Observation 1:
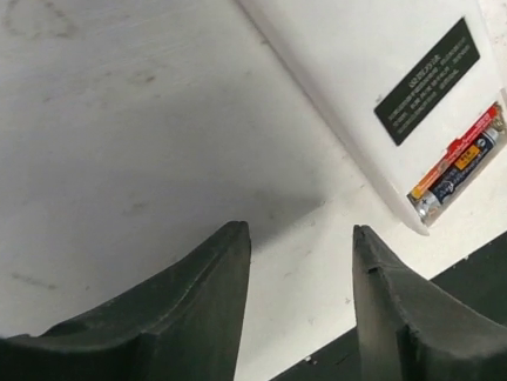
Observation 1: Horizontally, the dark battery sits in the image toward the right.
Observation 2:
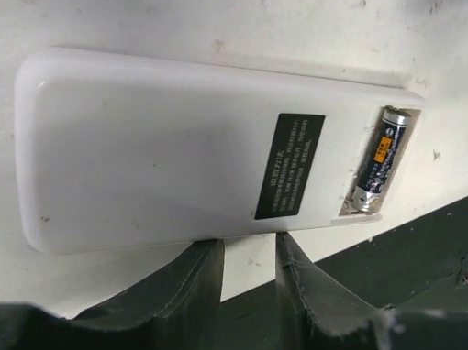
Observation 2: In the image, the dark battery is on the right.
